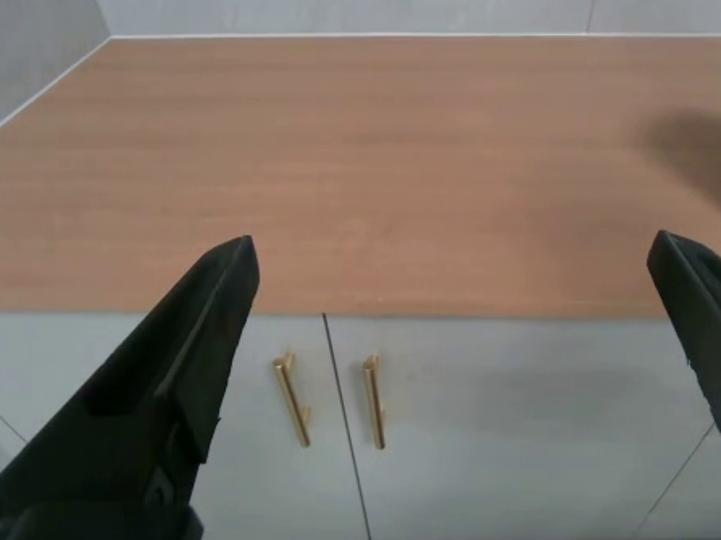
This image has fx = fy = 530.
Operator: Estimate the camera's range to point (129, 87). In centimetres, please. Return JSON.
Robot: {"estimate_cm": 76.7}
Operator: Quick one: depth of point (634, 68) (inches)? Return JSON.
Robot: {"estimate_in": 29.3}
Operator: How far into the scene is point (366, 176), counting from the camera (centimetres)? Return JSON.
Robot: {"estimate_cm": 55.7}
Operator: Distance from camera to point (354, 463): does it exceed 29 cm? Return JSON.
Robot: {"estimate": true}
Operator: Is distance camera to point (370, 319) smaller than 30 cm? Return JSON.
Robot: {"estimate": false}
